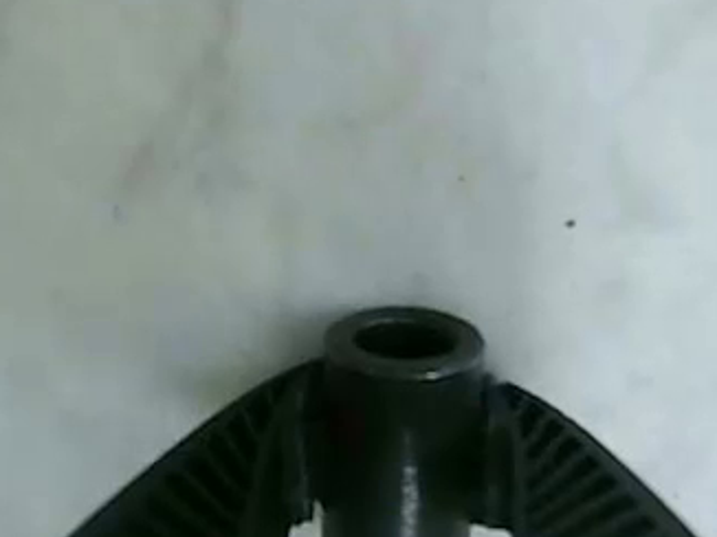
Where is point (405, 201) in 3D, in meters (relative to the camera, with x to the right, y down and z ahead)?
(0.005, -0.008, 0.113)

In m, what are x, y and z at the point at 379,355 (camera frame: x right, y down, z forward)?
(0.002, 0.009, 0.108)

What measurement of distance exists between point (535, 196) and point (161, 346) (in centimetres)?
4.8

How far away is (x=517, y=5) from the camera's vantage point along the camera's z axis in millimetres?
105

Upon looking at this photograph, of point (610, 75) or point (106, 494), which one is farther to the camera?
point (106, 494)

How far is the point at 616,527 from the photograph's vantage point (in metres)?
0.094

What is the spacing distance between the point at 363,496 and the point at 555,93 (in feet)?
0.162

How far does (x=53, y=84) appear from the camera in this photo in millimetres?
110

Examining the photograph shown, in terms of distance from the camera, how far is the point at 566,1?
0.105 m

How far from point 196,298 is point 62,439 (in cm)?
2.6

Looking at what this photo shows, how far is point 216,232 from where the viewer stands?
0.116m

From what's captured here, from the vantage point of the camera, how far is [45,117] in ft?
0.366

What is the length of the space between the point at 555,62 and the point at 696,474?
0.055 metres

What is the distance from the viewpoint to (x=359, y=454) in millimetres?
109

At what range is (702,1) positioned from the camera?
4.09 inches

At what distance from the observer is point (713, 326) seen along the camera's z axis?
0.382 feet

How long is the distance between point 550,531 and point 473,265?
34 millimetres

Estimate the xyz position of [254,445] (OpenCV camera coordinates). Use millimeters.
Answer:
(-11, 19, 107)

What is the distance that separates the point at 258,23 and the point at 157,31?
0.036 ft
